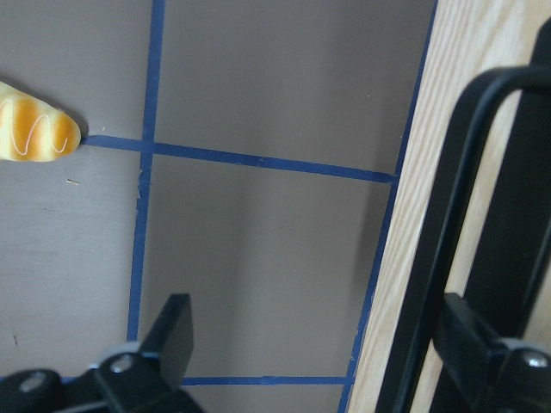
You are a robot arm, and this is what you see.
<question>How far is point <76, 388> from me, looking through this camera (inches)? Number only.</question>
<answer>3.8</answer>
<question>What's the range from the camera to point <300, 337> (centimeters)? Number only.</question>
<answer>41.7</answer>
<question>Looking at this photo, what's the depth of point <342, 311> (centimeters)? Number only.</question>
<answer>41.8</answer>
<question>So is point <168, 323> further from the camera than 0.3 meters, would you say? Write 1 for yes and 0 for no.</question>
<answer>0</answer>
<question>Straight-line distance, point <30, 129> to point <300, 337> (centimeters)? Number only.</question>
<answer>30.5</answer>
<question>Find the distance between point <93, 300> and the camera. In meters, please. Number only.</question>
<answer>0.361</answer>
